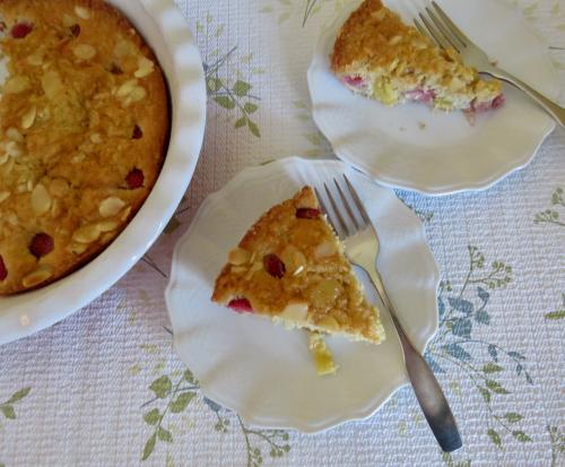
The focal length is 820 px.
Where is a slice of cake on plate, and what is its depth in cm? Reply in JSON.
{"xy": [298, 275], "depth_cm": 51.7}
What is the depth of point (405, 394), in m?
0.511
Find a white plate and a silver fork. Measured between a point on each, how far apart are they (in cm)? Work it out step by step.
White plate: pixel (276, 351), depth ≈ 51.8 cm
Silver fork: pixel (366, 261), depth ≈ 53.2 cm
Offset across the image ≈ 8.1 cm
Depth offset = 53.2 - 51.8 = 1.4 cm
Distance = √(offset across the image² + depth offset²) = √(8.1² + 1.4²) = 8.2 cm
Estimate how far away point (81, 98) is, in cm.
53.9
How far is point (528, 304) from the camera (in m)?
0.531
